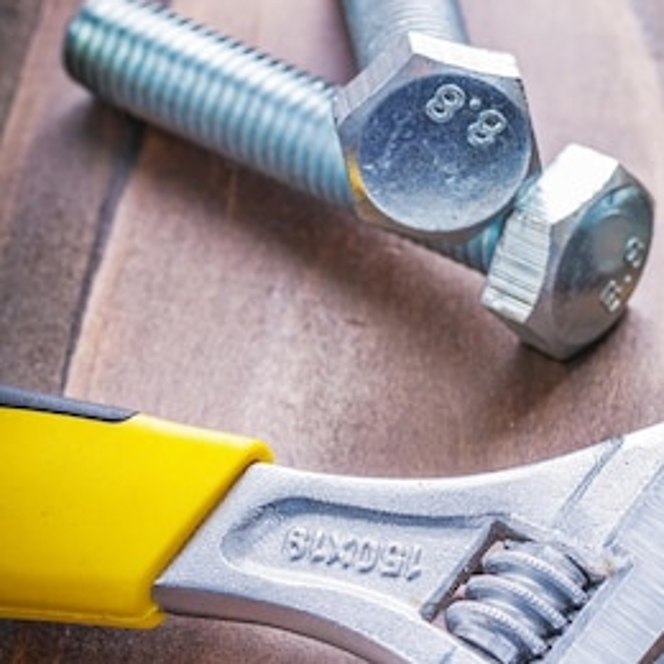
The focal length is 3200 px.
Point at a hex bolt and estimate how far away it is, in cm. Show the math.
Location: (300, 149)
Endpoints: (70, 26), (637, 282)
Apparent size = sqrt((637 - 70)**2 + (282 - 26)**2) = 622 px
Real size ~ 6.3 cm
Distance from the camera = focal length * real size / apparent size = 3200 * 6.3 / 622 = 32.4 cm
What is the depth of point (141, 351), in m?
0.32
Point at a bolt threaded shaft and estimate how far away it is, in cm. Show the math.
Location: (223, 98)
Endpoints: (75, 16), (494, 246)
Apparent size = sqrt((494 - 75)**2 + (246 - 16)**2) = 478 px
Real size ~ 5.0 cm
Distance from the camera = focal length * real size / apparent size = 3200 * 5.0 / 478 = 33.5 cm
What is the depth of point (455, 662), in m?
0.28
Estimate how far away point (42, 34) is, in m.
0.35
